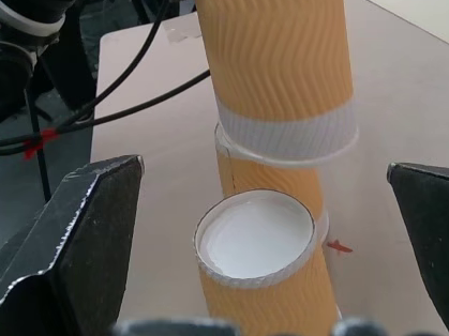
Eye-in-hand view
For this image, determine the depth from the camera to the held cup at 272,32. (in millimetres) 144mm.
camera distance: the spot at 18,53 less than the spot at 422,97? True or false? True.
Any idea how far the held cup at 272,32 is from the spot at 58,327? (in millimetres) 114mm.
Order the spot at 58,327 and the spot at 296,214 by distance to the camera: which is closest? The spot at 58,327.
